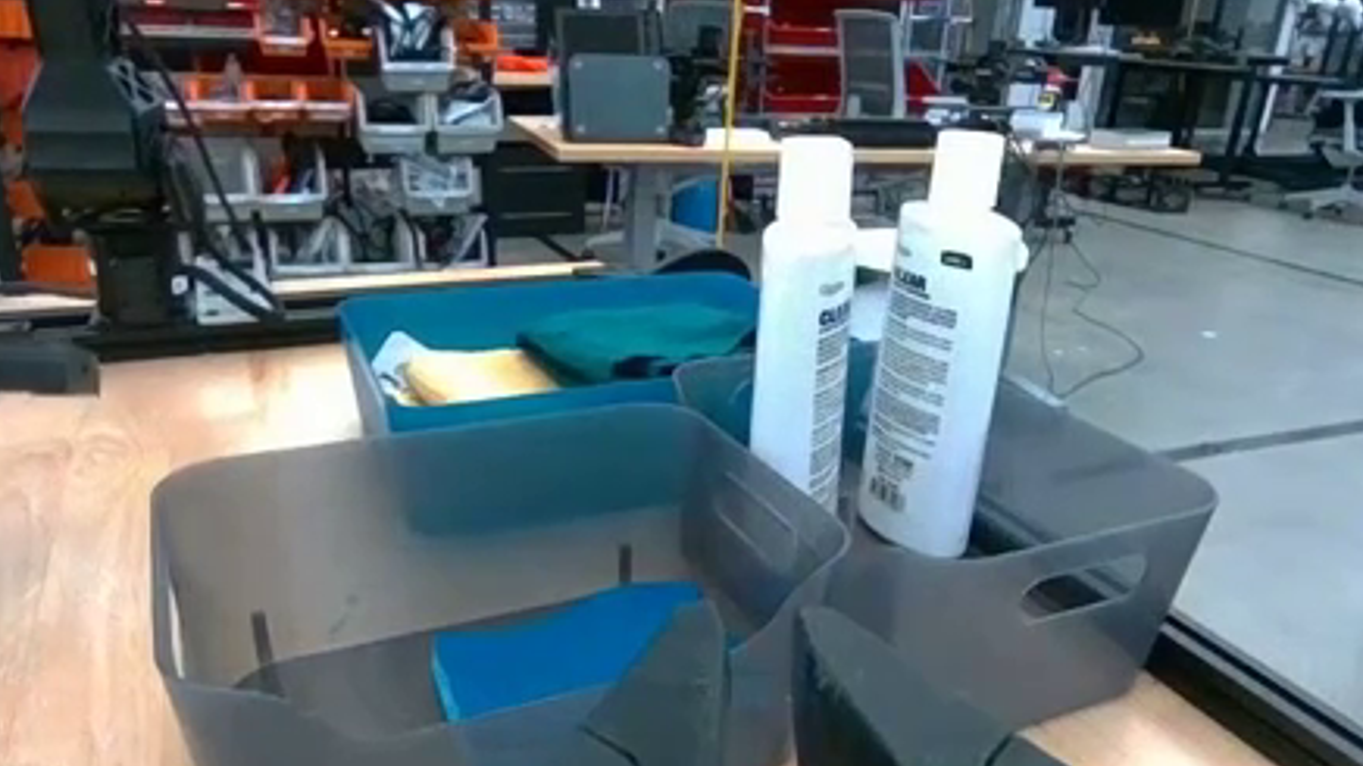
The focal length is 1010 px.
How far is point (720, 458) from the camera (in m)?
0.39
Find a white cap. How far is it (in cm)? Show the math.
Pixel: (814, 176)
Opposite edges: (814, 136), (814, 220)
Span in pixels = 220 − 136 = 84 px
Real span ≈ 3.1 cm
Depth = focal length × real span / span in pixels = 1010 × 3.1 / 84 = 37.3 cm
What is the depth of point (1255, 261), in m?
4.79
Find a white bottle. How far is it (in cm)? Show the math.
Pixel: (961, 248)
Opposite edges: (881, 332), (1005, 351)
Span in pixels = √((1005 − 881)² + (351 − 332)²) = 125 px
Real span ≈ 5.2 cm
Depth = focal length × real span / span in pixels = 1010 × 5.2 / 125 = 42.0 cm
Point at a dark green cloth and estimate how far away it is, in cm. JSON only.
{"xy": [598, 345], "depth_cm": 55.1}
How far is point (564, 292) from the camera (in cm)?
62.0
